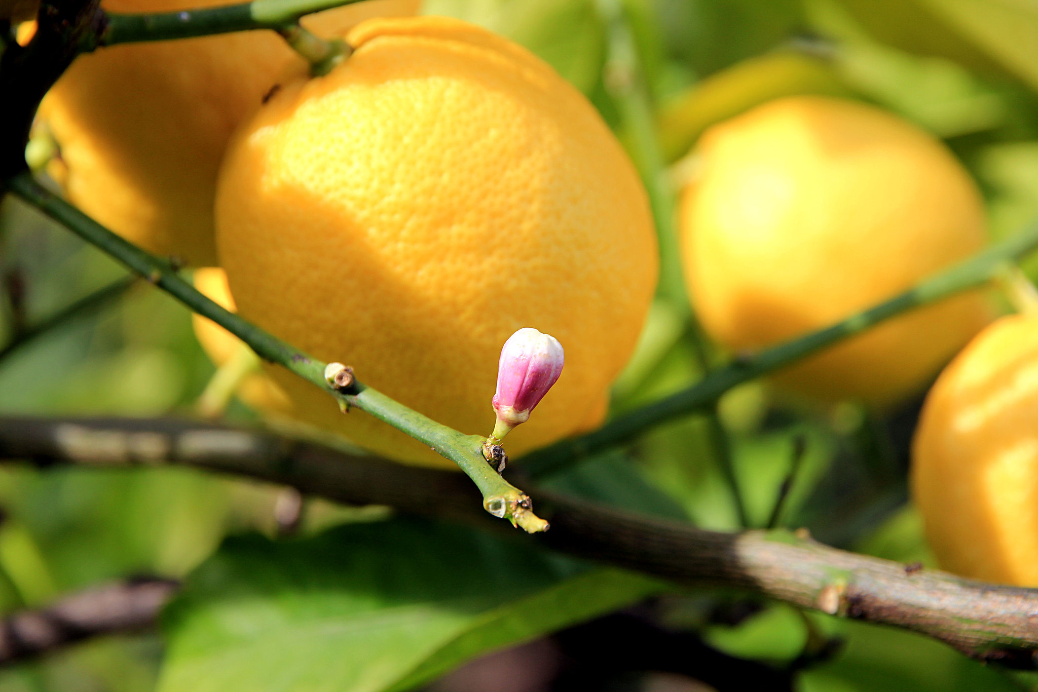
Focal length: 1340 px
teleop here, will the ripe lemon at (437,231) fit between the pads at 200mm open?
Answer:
yes
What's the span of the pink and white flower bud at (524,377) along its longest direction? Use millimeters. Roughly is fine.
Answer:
15
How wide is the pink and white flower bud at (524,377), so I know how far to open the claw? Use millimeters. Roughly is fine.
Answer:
8
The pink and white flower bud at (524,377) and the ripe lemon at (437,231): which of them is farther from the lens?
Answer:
ripe lemon
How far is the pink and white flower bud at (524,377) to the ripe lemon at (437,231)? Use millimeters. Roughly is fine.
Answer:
46
